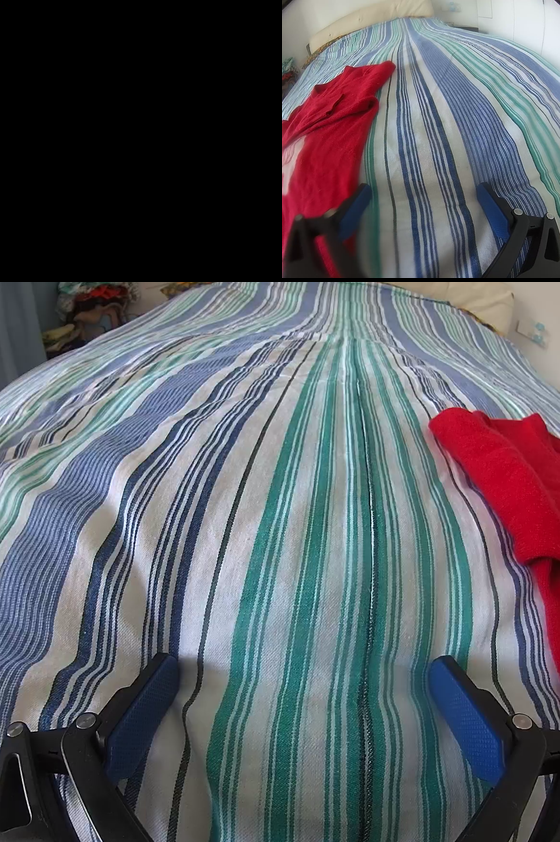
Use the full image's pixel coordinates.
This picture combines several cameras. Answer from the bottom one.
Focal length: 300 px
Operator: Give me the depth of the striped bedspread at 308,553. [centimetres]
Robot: 10.8
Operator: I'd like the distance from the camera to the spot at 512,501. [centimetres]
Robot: 12.1
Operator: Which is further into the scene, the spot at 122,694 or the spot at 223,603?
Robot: spot at 223,603
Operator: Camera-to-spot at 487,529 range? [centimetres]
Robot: 12.3
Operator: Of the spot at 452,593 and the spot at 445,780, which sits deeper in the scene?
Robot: spot at 452,593
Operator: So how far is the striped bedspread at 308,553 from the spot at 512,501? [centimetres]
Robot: 11.8
